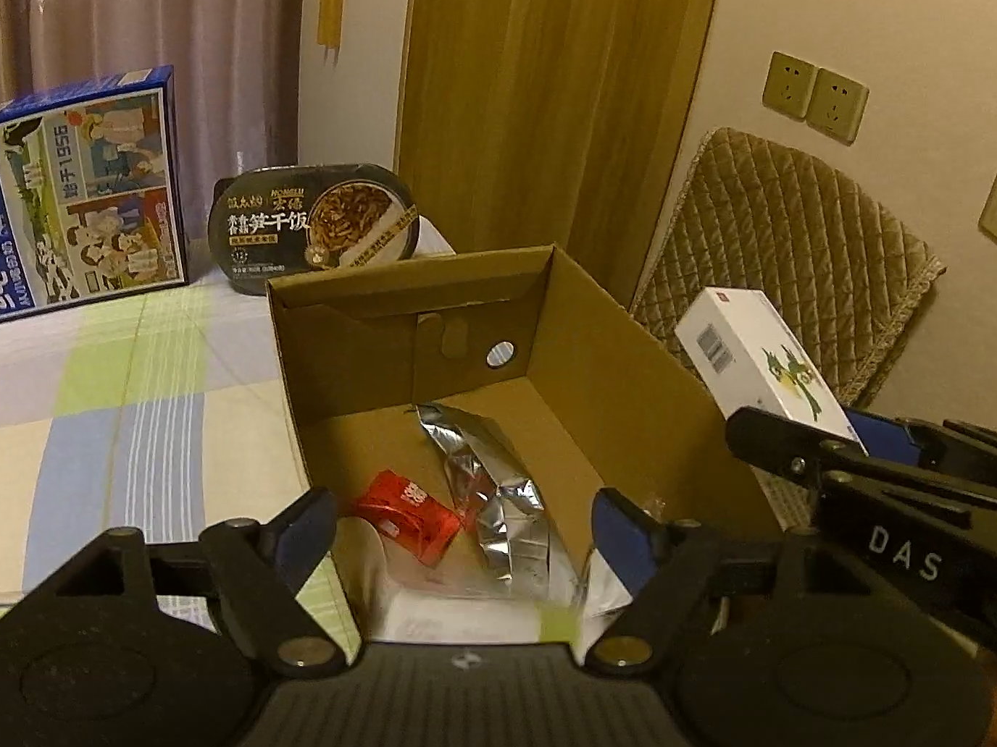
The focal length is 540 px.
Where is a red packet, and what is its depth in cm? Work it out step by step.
Location: (408, 517)
Edges: (367, 486), (448, 546)
Size in pixels = sqrt((448 - 367)**2 + (546 - 486)**2) = 101 px
Physical size ~ 6.6 cm
Distance from the camera = focal length * physical size / size in pixels = 540 * 6.6 / 101 = 35.3 cm
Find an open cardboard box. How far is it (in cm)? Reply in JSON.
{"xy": [622, 369], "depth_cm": 35.1}
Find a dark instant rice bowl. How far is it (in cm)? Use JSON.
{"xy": [317, 224], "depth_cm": 50.6}
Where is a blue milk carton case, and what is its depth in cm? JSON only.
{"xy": [56, 195], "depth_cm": 39.3}
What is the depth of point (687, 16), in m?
0.67
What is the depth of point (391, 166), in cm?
68.1
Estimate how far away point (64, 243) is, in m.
0.43
